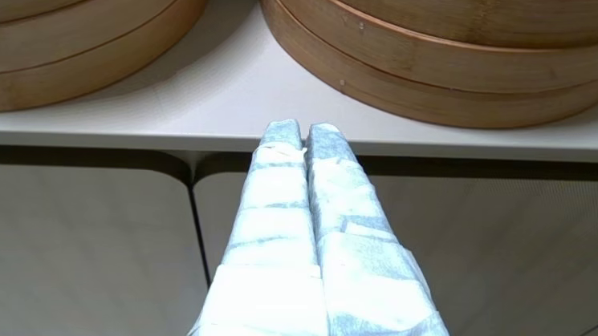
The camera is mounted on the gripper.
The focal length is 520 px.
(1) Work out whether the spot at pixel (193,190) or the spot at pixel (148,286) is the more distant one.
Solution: spot at pixel (148,286)
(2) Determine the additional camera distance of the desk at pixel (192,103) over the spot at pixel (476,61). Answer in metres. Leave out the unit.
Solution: 0.051
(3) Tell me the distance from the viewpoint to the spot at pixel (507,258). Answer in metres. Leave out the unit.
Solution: 0.473
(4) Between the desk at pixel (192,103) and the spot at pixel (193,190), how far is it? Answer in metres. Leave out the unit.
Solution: 0.069
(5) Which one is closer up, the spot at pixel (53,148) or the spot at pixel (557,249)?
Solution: spot at pixel (53,148)
